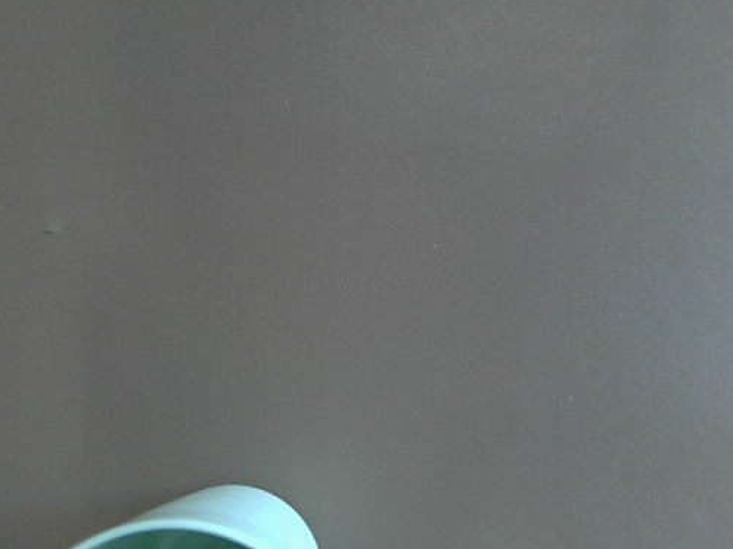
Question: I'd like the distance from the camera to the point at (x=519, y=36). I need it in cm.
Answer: about 23.6 centimeters

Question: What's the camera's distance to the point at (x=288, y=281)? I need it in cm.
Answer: about 22.7 centimeters

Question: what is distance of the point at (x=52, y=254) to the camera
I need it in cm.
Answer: about 22.5 centimeters

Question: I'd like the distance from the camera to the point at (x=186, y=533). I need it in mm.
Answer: about 217 millimeters

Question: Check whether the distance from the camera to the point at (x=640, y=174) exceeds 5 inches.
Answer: yes

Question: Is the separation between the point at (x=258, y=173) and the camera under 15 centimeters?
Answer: no

